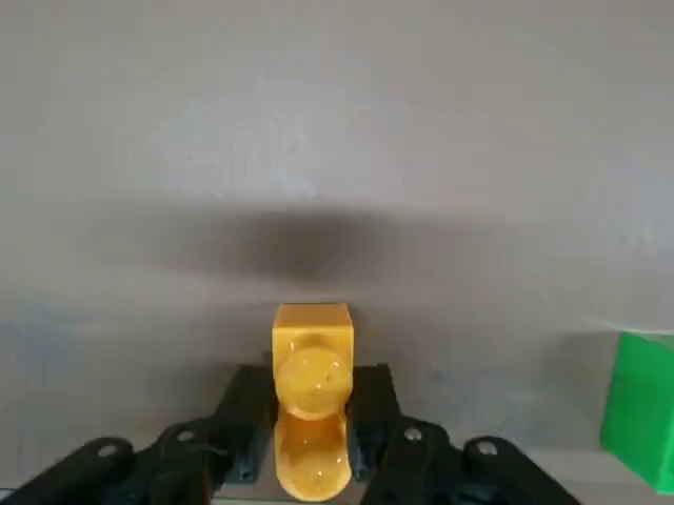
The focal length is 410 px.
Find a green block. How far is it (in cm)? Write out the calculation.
Position in the image: (637, 430)
Opposite edges: (637, 335), (637, 473)
Apparent size = 473 - 335 = 138 px
True size ≈ 6.4 cm
Distance from the camera = focal length × true size / apparent size = 410 × 6.4 / 138 = 19.0 cm
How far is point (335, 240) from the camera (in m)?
0.189
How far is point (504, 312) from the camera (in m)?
0.200
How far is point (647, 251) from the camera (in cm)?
20.1
